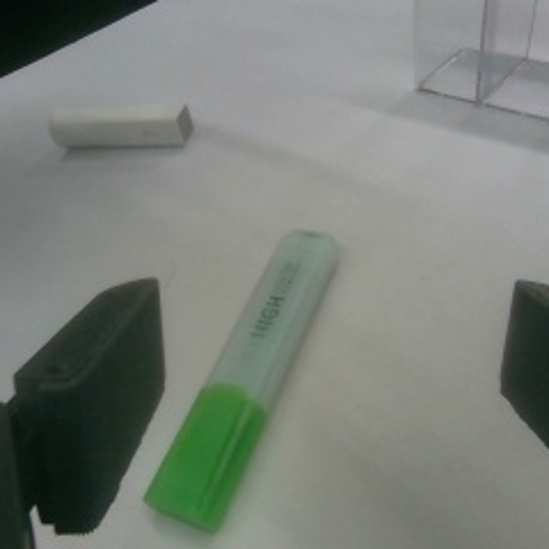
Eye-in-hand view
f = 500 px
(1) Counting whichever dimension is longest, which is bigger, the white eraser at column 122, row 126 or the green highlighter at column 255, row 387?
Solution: the green highlighter
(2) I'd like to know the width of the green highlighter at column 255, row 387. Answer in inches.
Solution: around 1 inch
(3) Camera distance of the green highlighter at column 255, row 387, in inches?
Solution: around 6 inches
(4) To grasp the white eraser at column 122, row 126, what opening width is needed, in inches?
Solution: around 1 inch
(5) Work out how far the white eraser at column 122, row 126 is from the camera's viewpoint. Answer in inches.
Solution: around 12 inches
